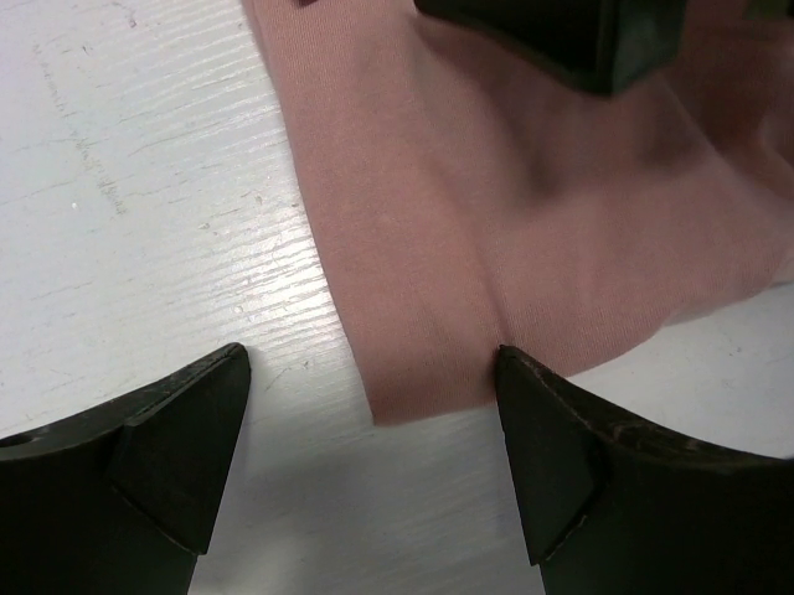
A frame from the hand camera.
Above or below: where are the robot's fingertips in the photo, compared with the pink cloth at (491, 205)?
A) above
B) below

B

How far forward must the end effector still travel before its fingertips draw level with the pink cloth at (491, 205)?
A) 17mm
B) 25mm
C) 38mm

C

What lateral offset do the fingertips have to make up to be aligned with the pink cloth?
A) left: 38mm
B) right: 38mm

B

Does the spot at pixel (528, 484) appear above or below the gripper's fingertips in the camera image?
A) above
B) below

B

